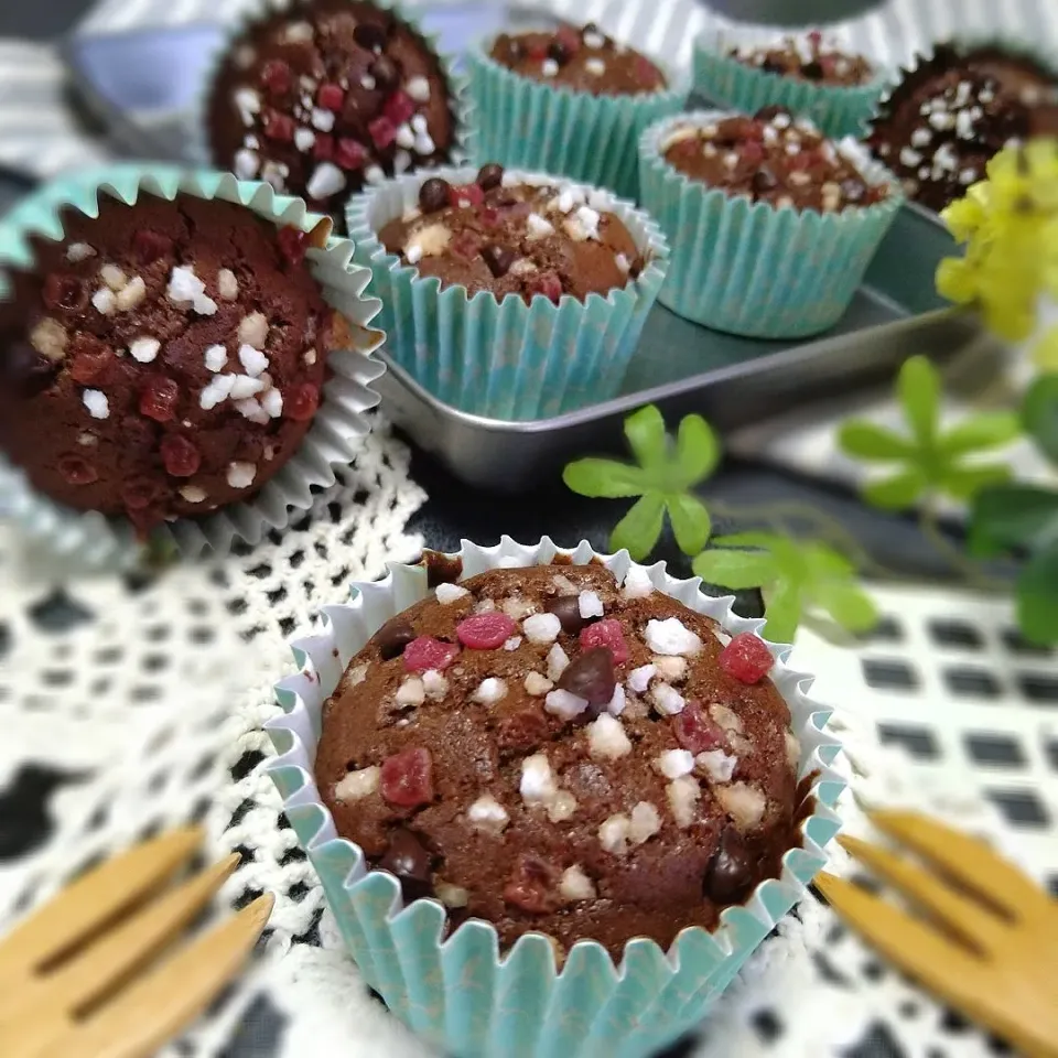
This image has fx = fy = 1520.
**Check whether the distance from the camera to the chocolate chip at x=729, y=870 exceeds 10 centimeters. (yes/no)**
yes

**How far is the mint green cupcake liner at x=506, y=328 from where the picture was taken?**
about 31.7 centimeters

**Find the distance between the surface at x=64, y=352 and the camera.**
about 23.9 centimeters

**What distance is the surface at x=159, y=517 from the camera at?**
about 25.4 centimeters

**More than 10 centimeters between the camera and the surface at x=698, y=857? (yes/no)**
yes

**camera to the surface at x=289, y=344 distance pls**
about 26.8 centimeters

